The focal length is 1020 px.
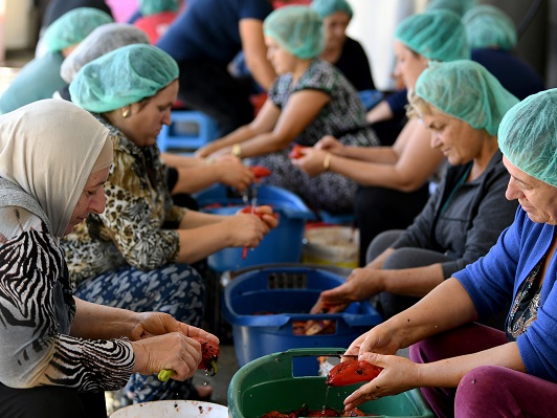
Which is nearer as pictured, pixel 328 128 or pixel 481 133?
pixel 481 133

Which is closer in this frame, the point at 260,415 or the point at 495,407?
the point at 495,407

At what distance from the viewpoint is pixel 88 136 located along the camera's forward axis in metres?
2.44

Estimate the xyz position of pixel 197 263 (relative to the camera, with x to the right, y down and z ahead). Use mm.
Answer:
(-307, 206, 3891)

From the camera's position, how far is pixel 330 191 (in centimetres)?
496

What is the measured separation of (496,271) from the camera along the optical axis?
2.71 metres

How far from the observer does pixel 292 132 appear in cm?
492

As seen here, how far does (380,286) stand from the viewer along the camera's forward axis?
3.29m

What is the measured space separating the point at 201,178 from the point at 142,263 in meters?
1.06

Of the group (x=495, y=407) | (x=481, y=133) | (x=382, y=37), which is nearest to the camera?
(x=495, y=407)

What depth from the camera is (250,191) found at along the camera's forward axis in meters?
4.73

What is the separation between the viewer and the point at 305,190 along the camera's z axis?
16.5ft

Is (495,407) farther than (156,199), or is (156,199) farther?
(156,199)

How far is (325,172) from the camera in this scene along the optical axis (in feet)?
16.1

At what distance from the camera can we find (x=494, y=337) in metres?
2.76

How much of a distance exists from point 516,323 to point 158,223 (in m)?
1.30

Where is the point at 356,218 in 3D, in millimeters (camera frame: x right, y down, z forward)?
(353, 43, 4615)

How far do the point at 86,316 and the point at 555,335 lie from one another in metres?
1.23

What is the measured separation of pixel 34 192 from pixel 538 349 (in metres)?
1.23

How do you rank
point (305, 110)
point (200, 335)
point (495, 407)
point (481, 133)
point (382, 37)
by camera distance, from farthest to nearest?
point (382, 37)
point (305, 110)
point (481, 133)
point (200, 335)
point (495, 407)

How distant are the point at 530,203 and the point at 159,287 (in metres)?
1.37

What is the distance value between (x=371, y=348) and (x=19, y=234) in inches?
37.0

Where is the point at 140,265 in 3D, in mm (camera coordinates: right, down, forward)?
(-442, 182, 3317)
